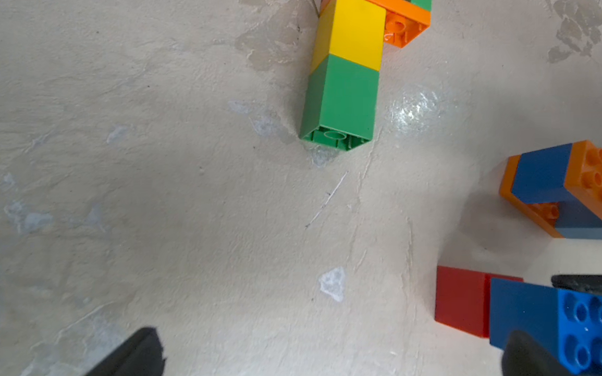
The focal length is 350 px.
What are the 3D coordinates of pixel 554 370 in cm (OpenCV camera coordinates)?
(5.7, 3.8, 7.7)

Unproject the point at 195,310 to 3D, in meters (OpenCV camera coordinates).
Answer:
(-0.049, 0.053, 0.179)

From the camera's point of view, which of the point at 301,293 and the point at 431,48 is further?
the point at 431,48

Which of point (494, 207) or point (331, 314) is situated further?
point (494, 207)

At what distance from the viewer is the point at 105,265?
0.560 ft

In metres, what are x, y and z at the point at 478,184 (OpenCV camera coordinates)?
(0.127, -0.003, 0.238)

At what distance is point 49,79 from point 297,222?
0.13 m

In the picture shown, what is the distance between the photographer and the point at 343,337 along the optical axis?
199 mm

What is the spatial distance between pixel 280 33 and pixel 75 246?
14.6 centimetres

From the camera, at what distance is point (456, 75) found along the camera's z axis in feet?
0.80

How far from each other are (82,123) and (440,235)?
0.680ft

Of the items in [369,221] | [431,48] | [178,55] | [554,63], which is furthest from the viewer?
[554,63]

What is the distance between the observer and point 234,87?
195 millimetres

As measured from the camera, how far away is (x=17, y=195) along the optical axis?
6.44 inches

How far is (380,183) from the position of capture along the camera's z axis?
0.22 metres

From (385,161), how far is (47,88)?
0.18m

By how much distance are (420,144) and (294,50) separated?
3.96 inches

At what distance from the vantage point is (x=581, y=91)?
0.943ft

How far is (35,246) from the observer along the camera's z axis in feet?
0.54

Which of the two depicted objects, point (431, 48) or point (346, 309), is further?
point (431, 48)

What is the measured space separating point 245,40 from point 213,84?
32 mm

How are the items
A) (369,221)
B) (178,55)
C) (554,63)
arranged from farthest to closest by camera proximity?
1. (554,63)
2. (369,221)
3. (178,55)

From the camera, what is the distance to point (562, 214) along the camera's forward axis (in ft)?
0.78
